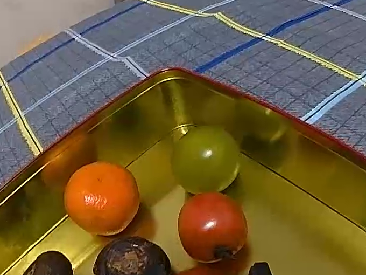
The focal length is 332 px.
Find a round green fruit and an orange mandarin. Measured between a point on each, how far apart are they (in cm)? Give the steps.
Round green fruit: at (207, 158), depth: about 16.2 cm
Orange mandarin: at (102, 199), depth: about 15.8 cm
Offset across the image: about 5.5 cm
Depth offset = 16.2 - 15.8 = 0.4 cm
Straight-line distance = sqrt(offset across the image^2 + depth offset^2) = sqrt(5.5^2 + 0.4^2) = 5.5 cm
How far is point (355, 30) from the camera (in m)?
0.27
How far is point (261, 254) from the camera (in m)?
0.16
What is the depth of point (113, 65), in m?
0.29
